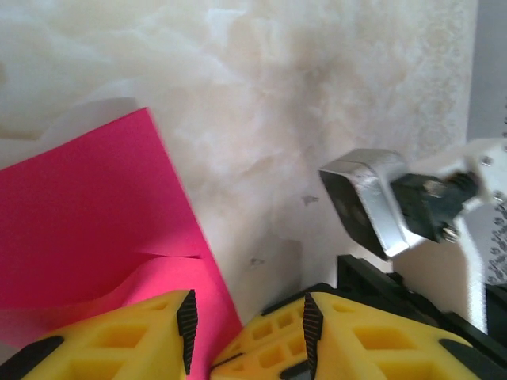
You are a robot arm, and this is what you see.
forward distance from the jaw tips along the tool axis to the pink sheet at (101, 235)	11 millimeters
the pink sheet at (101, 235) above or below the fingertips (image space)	above
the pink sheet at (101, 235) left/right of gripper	left
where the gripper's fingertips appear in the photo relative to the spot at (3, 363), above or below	above
